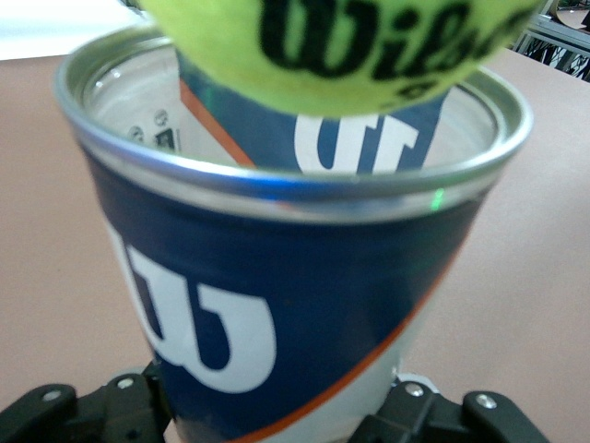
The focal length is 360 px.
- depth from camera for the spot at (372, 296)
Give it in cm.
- It's roughly 7.1 cm from the lens.
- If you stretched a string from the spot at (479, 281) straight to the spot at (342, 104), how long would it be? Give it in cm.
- 29.6 cm or so.
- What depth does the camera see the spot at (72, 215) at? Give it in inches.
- 11.7 in, roughly.
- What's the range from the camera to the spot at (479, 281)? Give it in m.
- 0.315 m or so.
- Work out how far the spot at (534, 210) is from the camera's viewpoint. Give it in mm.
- Somewhere near 404 mm.
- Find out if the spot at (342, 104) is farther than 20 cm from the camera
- No
